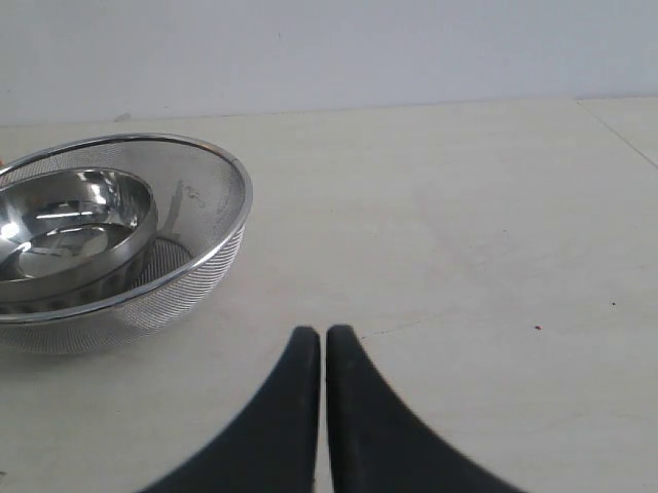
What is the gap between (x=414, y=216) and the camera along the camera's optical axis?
0.47 m

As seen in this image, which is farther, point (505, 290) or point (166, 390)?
point (505, 290)

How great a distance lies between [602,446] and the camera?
0.924ft

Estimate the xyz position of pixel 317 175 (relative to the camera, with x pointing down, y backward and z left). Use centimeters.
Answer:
(-5.4, -54.2, 1.1)

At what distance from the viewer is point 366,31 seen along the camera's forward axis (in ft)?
2.05

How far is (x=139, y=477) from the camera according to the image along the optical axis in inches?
10.81

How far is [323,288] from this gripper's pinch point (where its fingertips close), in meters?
0.27

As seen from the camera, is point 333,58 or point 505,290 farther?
point 333,58

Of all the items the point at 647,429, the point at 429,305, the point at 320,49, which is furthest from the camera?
the point at 320,49

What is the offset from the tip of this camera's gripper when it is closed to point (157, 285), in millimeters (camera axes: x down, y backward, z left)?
(1, -163, 94)

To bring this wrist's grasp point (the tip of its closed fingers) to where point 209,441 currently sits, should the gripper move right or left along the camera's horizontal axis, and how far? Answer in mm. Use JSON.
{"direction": "left", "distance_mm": 66}

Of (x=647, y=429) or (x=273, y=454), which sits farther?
(x=647, y=429)

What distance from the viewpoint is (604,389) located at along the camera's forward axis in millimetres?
312

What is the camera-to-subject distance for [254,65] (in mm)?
644

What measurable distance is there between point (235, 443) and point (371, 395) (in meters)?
0.03

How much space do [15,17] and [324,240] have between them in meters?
0.47

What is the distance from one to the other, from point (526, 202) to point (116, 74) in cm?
51.0

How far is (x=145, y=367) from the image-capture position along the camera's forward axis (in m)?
0.34

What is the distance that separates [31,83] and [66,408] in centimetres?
49.2

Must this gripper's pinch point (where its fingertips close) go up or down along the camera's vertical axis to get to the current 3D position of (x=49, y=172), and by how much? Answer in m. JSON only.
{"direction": "up", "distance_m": 0.074}

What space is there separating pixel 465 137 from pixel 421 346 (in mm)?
341

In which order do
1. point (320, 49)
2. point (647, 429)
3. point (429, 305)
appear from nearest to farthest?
point (647, 429), point (429, 305), point (320, 49)

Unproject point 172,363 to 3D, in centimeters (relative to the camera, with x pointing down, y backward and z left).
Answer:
(9.1, -33.7, 10.3)

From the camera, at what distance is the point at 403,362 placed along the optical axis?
332mm

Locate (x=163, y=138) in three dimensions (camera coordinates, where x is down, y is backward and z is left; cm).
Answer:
(-7.7, -44.9, 14.4)

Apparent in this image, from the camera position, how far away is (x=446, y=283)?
1.290ft

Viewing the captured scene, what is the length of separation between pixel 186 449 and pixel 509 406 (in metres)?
0.19
